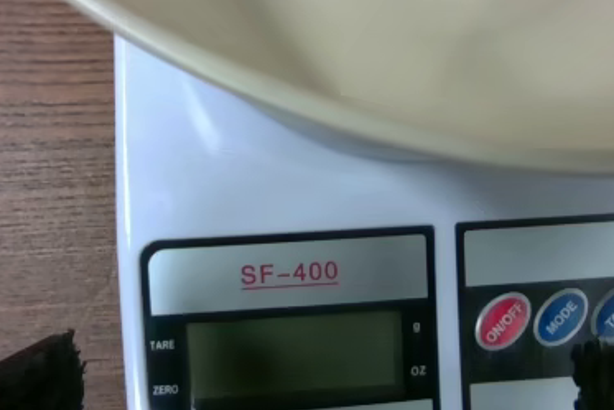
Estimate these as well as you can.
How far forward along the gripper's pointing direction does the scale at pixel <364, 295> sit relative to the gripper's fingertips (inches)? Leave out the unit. 1.2
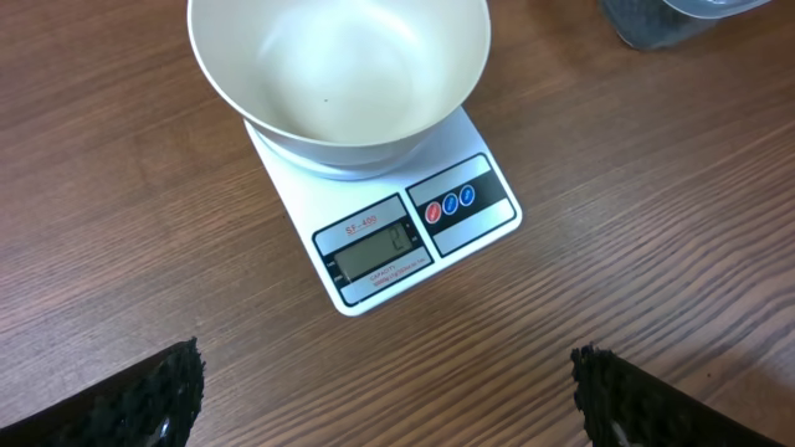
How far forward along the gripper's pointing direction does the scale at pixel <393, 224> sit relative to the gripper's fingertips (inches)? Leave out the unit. 7.1
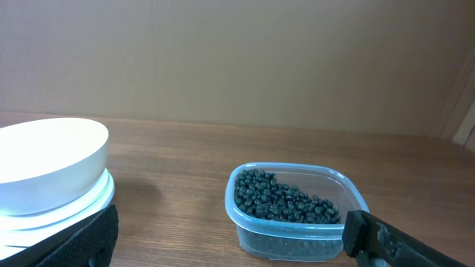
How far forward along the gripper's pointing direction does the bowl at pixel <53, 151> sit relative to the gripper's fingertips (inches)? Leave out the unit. 10.0
